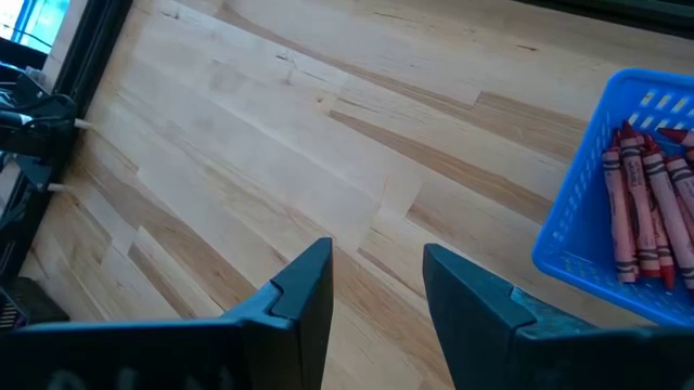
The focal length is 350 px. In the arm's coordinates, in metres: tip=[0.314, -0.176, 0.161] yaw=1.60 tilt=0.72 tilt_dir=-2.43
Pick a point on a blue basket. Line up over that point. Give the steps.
Blue basket: pixel (646, 95)
Spot straight below the gripper: (481, 256)
Gap right in the image ~ 0.096 m
Gap up in the image ~ 0.083 m
Image right, in the arm's axes = (cos(yaw), sin(yaw)) = (cos(1.60), sin(1.60)) = (-0.029, 1.000)
Image up, in the arm's axes = (-sin(yaw), cos(yaw)) = (-1.000, -0.029)
Move = gap right * image right + gap up * image up = 0.096 * (-0.029, 1.000) + 0.083 * (-1.000, -0.029) = (-0.086, 0.094) m
New position = tip + move = (0.314, -0.176) + (-0.086, 0.094) = (0.228, -0.082) m
Length of the move = sqrt((-0.086)**2 + 0.094**2) = 0.127 m
Already lined up (within 0.02 m)? 0.127 >= 0.02, so no
